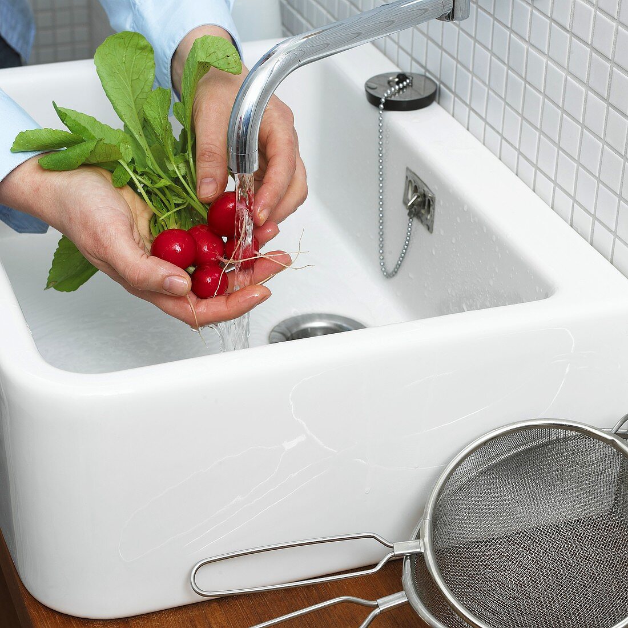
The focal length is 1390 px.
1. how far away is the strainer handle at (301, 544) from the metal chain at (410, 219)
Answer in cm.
About 37.3 centimetres apart.
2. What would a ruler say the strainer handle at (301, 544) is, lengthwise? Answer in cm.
I'd say 14.4 centimetres.
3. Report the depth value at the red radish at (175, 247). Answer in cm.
96.5 centimetres.
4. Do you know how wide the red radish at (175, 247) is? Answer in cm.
Close to 3.1 centimetres.
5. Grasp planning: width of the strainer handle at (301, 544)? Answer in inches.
Maybe 1.0 inches.
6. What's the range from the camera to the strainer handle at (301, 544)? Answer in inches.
Somewhere near 34.3 inches.
